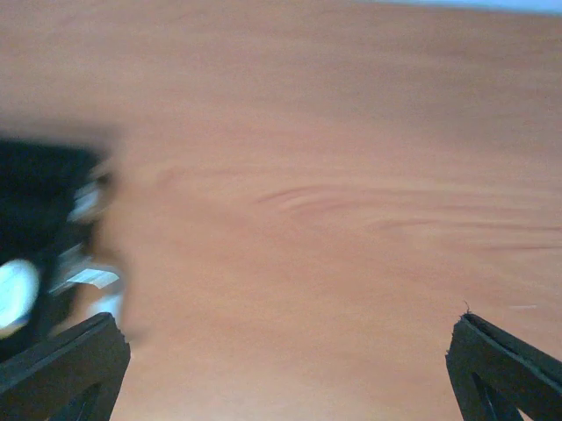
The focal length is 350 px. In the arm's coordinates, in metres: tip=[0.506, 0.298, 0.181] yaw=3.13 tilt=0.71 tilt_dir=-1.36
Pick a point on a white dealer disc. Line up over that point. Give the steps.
White dealer disc: at (18, 274)
Going straight down, the gripper lands at: (328, 309)
Gap right in the image ≈ -0.246 m
Gap up in the image ≈ 0.023 m
Image right, in the arm's axes = (cos(yaw), sin(yaw)) = (cos(3.13), sin(3.13)) = (-1.000, 0.012)
Image up, in the arm's axes = (-sin(yaw), cos(yaw)) = (-0.012, -1.000)
Move = gap right * image right + gap up * image up = -0.246 * (-1.000, 0.012) + 0.023 * (-0.012, -1.000) = (0.246, -0.026) m
Goal = tip + move = (0.506, 0.298) + (0.246, -0.026) = (0.752, 0.272) m
Length of the move = sqrt(0.246^2 + (-0.026)^2) = 0.247 m
Already lined up (within 0.02 m)? 0.247 >= 0.02, so no
